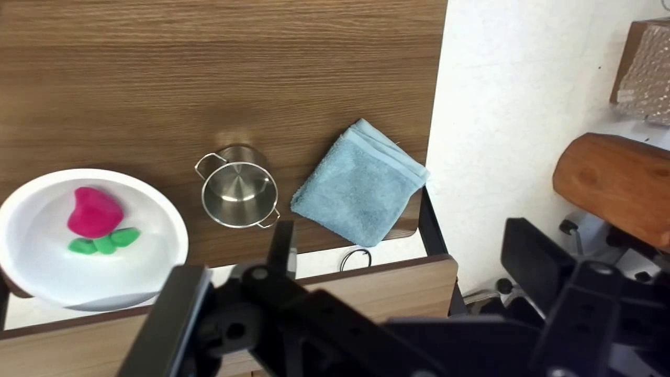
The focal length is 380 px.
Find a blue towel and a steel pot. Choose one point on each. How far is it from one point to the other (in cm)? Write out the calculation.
Blue towel: at (361, 183), depth ≈ 61.8 cm
Steel pot: at (239, 193), depth ≈ 56.5 cm
Difference in the image plane ≈ 18.4 cm
Depth difference = 61.8 - 56.5 = 5.3 cm
Distance = sqrt(difference in the image plane^2 + depth difference^2) = sqrt(18.4^2 + 5.3^2) = 19.1 cm
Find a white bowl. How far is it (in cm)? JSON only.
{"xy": [152, 209], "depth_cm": 52.8}
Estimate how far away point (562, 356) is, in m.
0.07
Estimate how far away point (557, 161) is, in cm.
170.2
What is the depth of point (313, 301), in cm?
9.3
